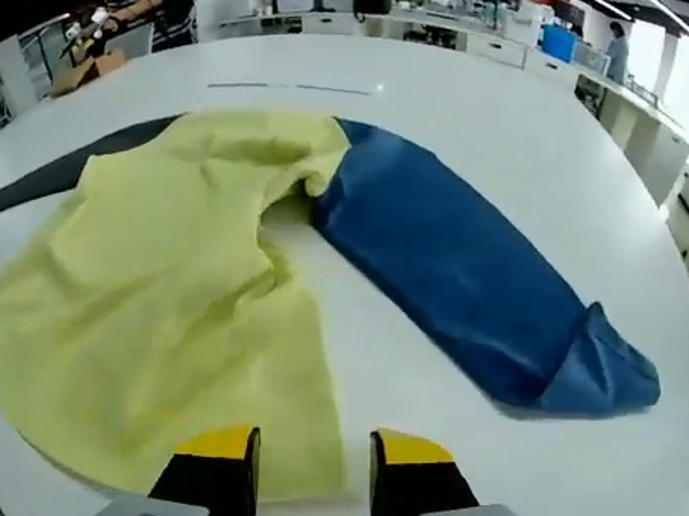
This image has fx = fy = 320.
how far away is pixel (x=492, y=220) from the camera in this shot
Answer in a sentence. The depth of pixel (x=492, y=220) is 22.3 cm.
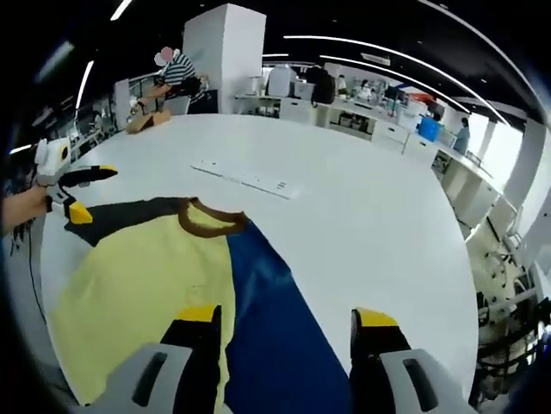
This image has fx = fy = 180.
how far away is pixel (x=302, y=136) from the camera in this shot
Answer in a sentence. The depth of pixel (x=302, y=136) is 63.8 cm.
